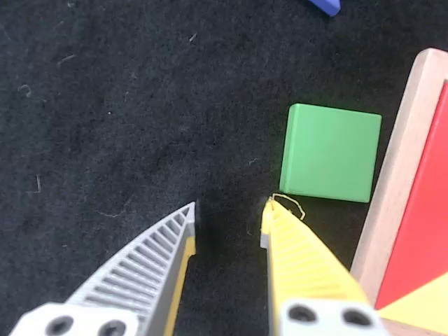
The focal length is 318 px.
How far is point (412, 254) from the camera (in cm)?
12.7
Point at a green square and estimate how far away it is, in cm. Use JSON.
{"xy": [330, 151], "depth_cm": 12.2}
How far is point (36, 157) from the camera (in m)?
0.12
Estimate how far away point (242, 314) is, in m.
0.13
